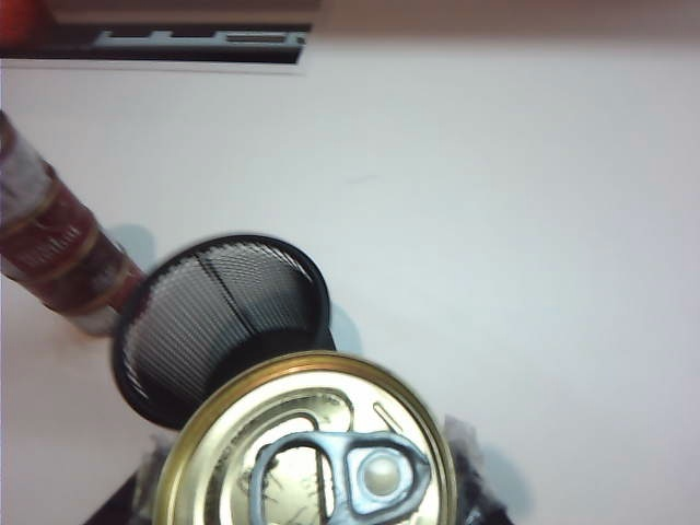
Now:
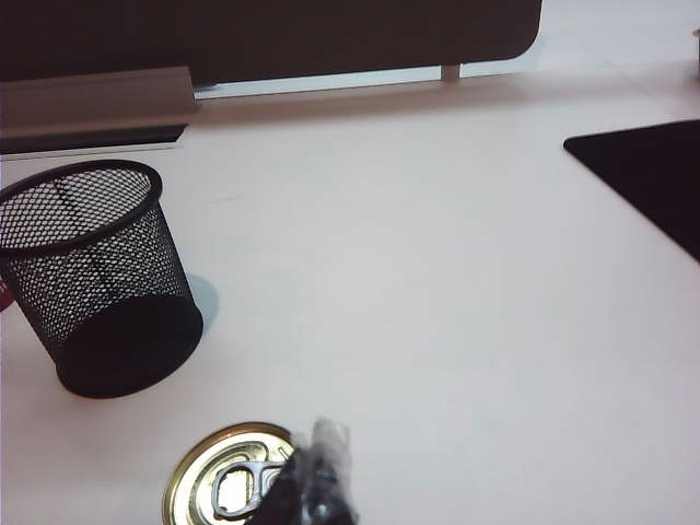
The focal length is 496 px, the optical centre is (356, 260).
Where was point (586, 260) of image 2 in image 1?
out of view
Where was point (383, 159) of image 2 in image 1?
[556, 131]
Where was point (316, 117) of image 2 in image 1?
[468, 32]
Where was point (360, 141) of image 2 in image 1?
[526, 90]
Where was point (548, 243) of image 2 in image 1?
out of view
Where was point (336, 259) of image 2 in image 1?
[495, 309]
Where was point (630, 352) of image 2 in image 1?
out of view
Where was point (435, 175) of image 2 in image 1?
[627, 174]
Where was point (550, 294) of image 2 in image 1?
out of view
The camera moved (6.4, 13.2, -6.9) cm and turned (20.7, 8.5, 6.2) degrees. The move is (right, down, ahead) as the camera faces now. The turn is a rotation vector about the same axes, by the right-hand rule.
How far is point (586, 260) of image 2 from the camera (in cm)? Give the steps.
In image 1: out of view, so can't triangulate
Depth: about 33.2 cm
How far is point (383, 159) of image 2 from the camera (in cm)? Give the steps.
In image 1: (556, 131)
Lens distortion: small
With the camera's turn undone = (556, 131) rotated by (-20.7, -8.5, -6.2) degrees = (465, 299)
Disparity in y = 299 - 159 = 140 px
Pixels from centre = 299 - 260 = 39 px
Depth = (focal length * move down - pixels from centre * move ahead) / disparity = (496 * 13.2 - 39 * (-6.9)) / 140 = (6547.2 - (-269.1)) / 140 = 6816.3 / 140 = 48.7 cm
